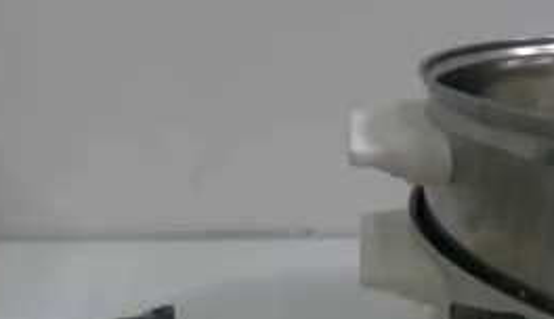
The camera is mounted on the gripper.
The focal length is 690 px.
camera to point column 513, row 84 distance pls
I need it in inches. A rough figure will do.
17 in
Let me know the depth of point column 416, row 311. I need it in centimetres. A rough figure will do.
55 cm
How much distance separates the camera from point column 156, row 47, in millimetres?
661 mm
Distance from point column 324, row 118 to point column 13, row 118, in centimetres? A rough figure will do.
31 cm
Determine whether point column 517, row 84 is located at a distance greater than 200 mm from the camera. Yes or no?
yes
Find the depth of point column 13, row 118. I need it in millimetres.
686 mm
